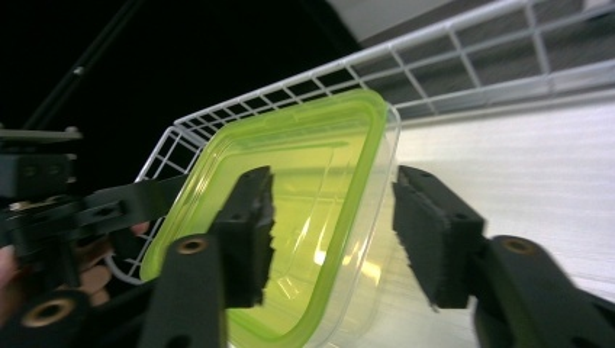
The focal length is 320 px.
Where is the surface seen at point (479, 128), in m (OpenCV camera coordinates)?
(0.083, -0.022, 0.150)

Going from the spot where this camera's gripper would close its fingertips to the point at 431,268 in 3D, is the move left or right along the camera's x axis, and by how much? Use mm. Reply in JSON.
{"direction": "right", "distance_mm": 22}

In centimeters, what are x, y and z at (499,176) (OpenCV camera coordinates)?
(8.2, 0.1, 13.3)

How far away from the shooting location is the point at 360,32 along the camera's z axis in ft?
5.475

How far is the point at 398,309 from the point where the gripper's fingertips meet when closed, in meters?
0.060

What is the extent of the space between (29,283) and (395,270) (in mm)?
228

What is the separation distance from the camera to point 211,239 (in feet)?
0.243

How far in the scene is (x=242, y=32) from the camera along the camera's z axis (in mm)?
1215

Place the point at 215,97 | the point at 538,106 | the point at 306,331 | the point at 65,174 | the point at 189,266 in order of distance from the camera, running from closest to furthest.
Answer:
the point at 189,266 < the point at 306,331 < the point at 538,106 < the point at 65,174 < the point at 215,97

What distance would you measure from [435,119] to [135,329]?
161 mm

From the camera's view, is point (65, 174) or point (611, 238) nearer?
point (611, 238)

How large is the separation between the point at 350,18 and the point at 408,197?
1.723 m

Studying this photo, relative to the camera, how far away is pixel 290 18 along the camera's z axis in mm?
1339

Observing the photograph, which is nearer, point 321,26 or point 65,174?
point 65,174

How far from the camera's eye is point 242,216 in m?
0.078

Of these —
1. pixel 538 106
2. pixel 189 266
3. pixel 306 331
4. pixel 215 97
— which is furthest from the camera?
pixel 215 97

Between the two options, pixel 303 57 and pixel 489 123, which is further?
pixel 303 57

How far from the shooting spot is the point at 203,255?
6.9cm

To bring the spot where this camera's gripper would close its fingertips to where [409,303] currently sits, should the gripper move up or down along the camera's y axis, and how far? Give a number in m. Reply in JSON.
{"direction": "down", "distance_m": 0.045}

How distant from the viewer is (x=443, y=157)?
15.5 centimetres

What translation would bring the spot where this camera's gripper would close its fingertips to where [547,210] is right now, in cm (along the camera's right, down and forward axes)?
(8.1, 0.5, 0.4)

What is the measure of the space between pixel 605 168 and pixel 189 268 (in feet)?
0.461

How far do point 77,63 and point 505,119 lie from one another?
1.129 meters

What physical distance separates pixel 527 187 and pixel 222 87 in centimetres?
120.0

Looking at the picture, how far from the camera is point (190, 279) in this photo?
0.062 m

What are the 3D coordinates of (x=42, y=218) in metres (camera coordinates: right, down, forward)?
(-0.156, 0.026, 0.184)

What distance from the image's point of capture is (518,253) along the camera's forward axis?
0.066 metres
